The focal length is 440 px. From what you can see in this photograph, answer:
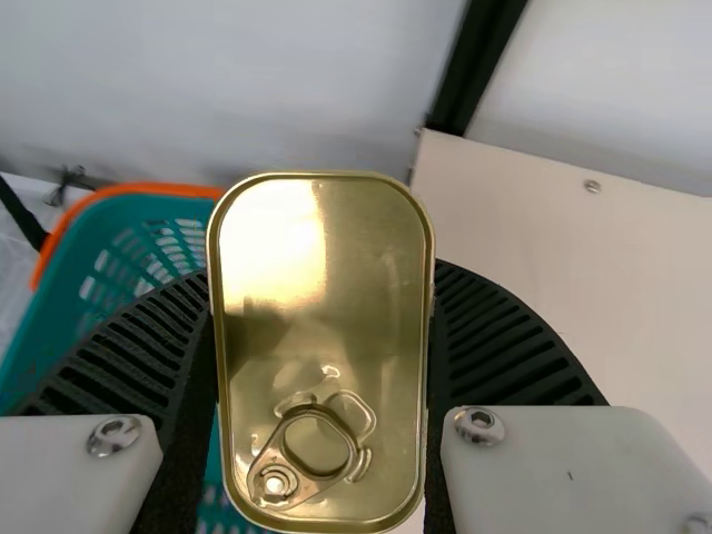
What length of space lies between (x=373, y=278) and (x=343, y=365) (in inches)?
0.90

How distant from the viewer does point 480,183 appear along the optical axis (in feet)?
1.323

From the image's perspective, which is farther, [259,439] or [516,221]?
[516,221]

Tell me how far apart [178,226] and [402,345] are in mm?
414

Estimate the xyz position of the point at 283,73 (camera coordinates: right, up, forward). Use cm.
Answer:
(-7.8, 20.0, 46.3)

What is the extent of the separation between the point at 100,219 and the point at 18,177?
1.817ft

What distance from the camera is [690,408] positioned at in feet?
1.109

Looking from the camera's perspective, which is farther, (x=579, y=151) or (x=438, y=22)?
(x=579, y=151)

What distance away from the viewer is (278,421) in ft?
0.357

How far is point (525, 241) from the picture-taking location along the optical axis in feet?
1.256

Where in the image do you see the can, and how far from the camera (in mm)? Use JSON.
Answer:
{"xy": [378, 245], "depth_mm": 104}

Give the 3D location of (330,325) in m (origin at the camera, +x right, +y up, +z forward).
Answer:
(-0.006, -0.016, 0.106)

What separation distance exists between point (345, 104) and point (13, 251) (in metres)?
0.540

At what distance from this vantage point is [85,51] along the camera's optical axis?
492mm

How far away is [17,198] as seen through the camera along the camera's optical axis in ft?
1.824

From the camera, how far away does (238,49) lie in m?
0.445

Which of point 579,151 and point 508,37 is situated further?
point 579,151

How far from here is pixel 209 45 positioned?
0.447 m
